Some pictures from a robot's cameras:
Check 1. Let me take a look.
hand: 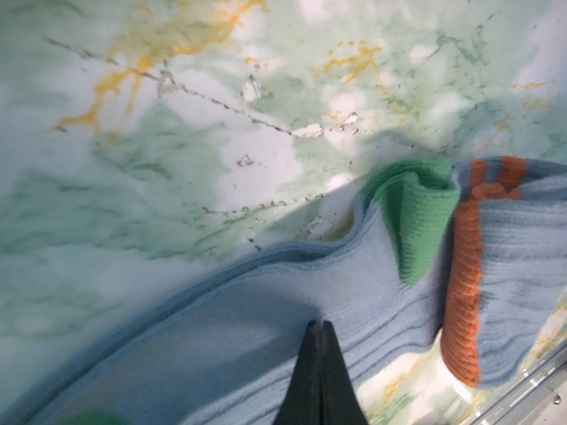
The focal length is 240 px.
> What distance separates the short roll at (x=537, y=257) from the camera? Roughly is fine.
It's about 3 inches away.
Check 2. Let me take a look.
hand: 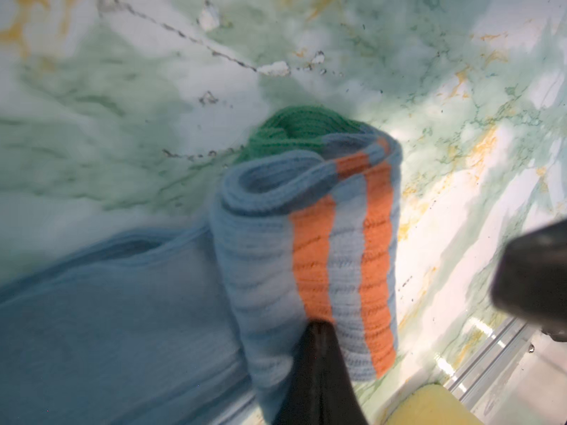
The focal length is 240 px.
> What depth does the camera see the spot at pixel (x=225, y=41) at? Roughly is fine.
The spot at pixel (x=225, y=41) sits about 3 inches away.
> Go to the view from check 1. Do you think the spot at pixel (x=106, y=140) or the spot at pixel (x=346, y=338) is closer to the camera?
The spot at pixel (x=106, y=140) is closest.
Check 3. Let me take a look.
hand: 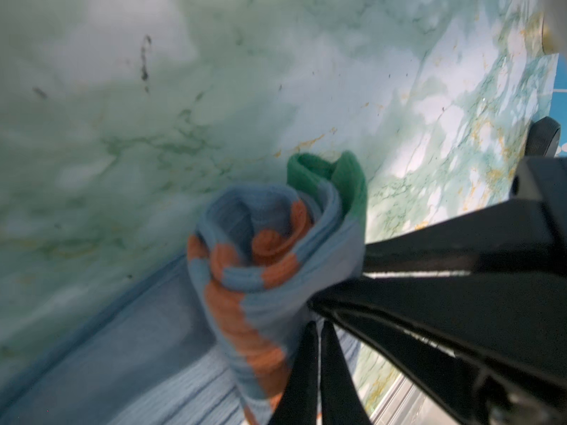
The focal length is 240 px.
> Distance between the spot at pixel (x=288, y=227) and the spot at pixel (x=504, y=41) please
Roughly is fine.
I get 11 inches.
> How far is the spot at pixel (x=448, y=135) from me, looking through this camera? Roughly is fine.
Depth: 7 inches.
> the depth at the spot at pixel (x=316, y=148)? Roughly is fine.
Estimated at 5 inches.
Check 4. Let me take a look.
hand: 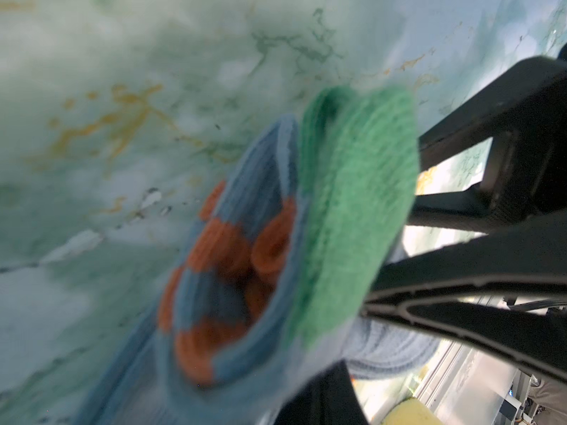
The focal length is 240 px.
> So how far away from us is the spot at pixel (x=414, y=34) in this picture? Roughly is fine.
Approximately 4 inches.
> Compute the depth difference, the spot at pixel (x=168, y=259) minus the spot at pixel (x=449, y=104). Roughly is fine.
-2 inches.
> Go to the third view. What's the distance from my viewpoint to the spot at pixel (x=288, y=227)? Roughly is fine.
Looks like 3 inches.
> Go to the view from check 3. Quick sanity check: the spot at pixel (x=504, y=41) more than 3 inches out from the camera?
Yes.
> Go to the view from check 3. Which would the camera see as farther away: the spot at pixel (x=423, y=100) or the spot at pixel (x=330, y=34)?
That would be the spot at pixel (x=423, y=100).
